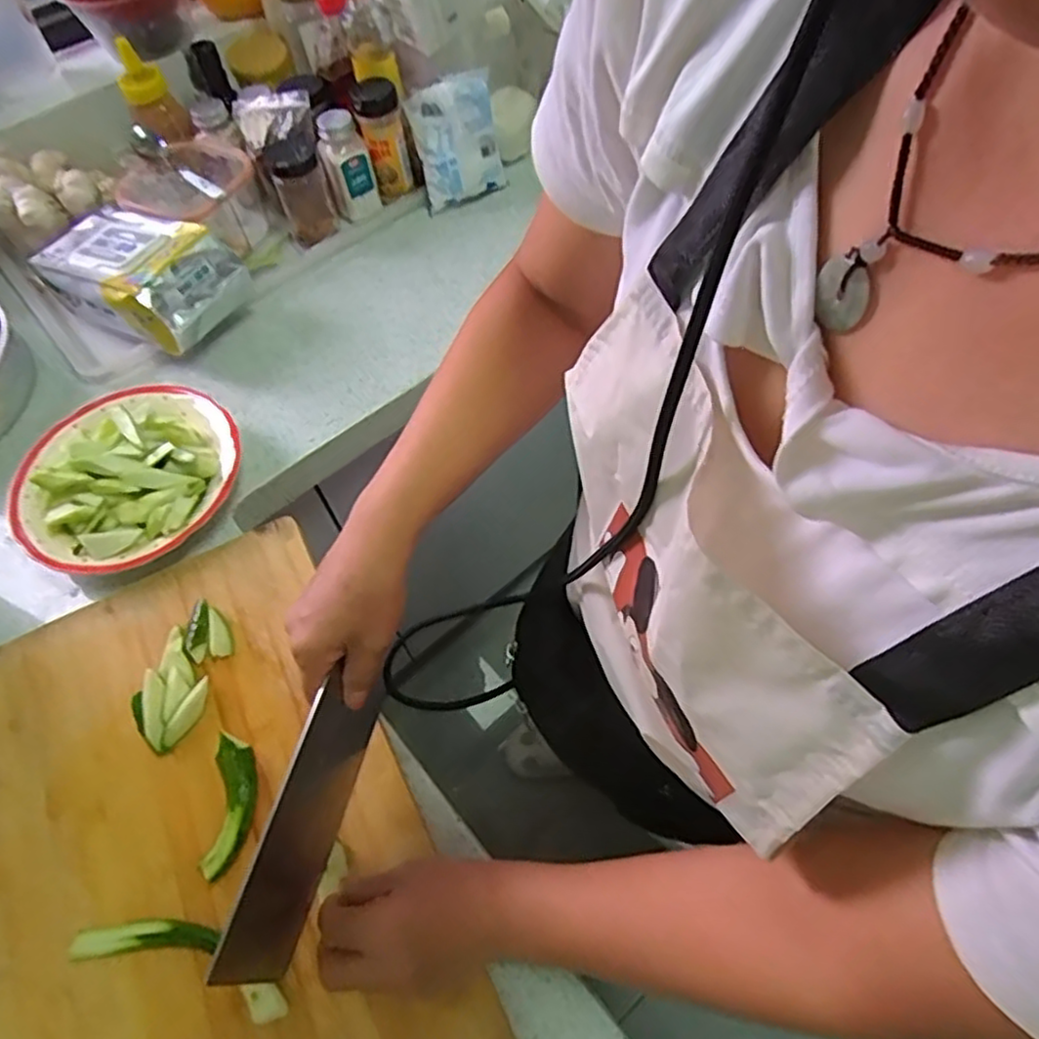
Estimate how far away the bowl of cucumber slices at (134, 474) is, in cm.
63.6
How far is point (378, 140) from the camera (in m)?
0.829
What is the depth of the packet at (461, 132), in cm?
84.3
